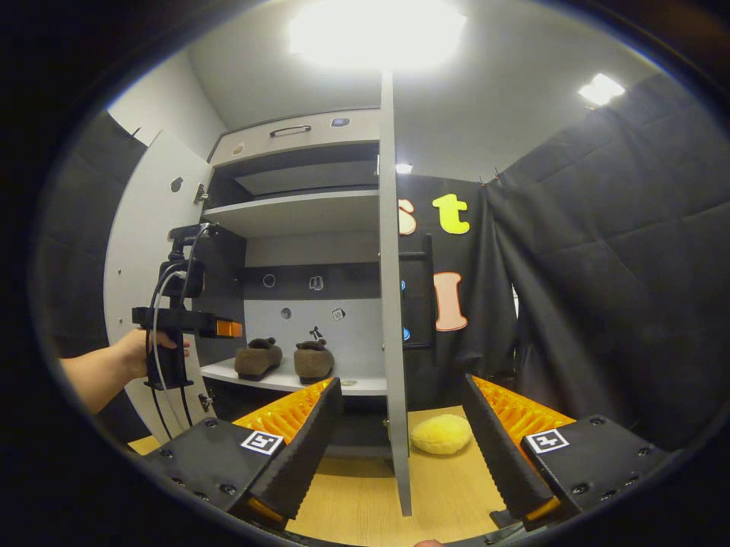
* **the yellow fluffy ball seen at (440,434) observed depth:** 52.8 centimetres
* **the point at (497,290) camera distance:** 110.6 centimetres
* **depth of the point at (310,309):** 74.7 centimetres
* **the point at (591,393) camera depth:** 47.9 centimetres
